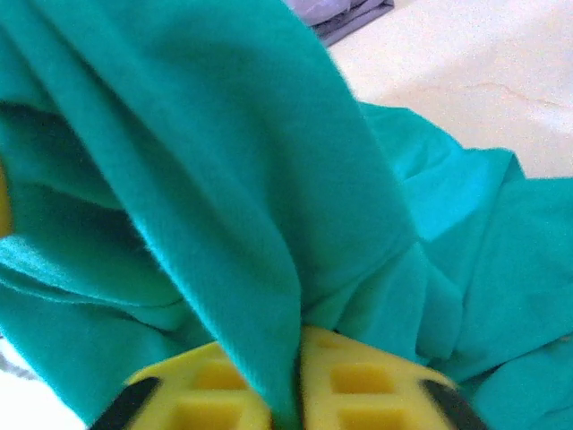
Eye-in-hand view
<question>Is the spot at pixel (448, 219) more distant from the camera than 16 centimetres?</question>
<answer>Yes.</answer>
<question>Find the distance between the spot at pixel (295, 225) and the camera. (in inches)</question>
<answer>Around 3.0 inches.</answer>
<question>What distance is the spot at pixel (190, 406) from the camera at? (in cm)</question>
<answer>Around 5.8 centimetres.</answer>
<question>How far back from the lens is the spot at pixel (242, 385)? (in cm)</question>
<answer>Around 7.1 centimetres.</answer>
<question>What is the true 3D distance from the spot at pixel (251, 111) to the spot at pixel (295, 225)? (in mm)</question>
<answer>Around 26 millimetres.</answer>
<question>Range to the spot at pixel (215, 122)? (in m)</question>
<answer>Around 0.062 metres.</answer>
